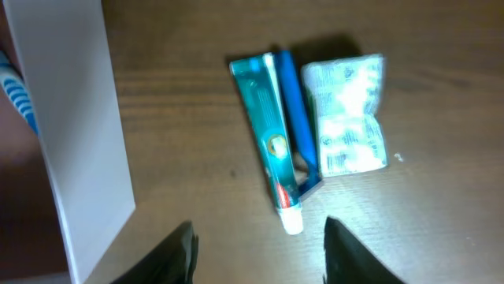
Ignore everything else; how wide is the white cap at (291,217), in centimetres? approximately 1.7 centimetres
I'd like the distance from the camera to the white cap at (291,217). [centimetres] approximately 21.3 centimetres
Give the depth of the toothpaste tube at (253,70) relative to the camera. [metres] approximately 0.196 metres
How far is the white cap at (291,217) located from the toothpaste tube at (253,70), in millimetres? approximately 123 millimetres
